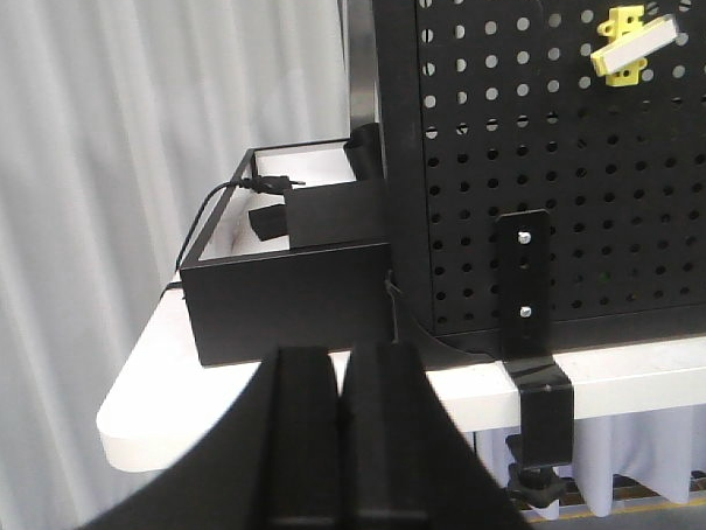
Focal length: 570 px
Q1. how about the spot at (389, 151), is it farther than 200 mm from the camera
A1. Yes

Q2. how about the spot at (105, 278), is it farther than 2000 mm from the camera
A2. No

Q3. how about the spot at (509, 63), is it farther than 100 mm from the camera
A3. Yes

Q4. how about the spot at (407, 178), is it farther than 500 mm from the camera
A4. No

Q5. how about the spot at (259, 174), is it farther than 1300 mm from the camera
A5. No

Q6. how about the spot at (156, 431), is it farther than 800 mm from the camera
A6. No

